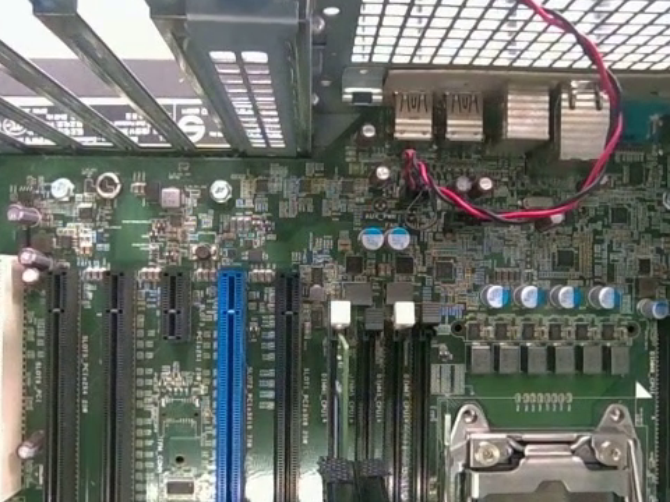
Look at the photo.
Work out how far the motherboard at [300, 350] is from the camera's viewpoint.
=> approx. 20.4 cm
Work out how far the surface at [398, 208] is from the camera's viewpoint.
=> approx. 20.9 cm
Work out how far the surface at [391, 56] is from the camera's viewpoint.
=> approx. 16.7 cm
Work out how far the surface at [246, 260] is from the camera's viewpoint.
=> approx. 20.5 cm
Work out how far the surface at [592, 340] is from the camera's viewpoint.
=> approx. 20.9 cm
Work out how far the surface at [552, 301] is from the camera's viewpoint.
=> approx. 20.9 cm
